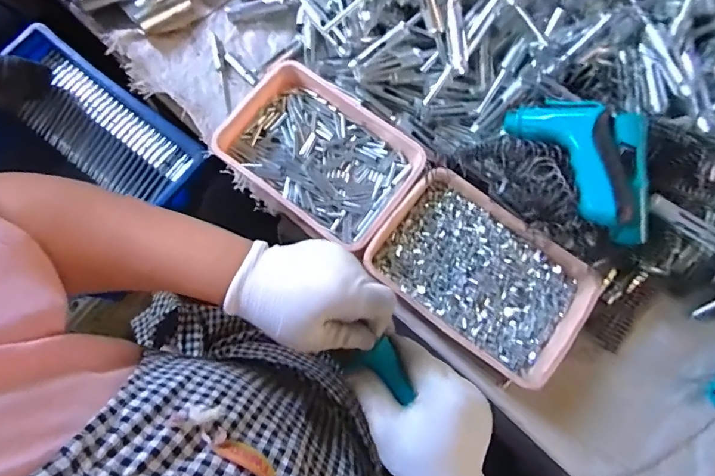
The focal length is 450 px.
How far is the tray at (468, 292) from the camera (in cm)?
45.7
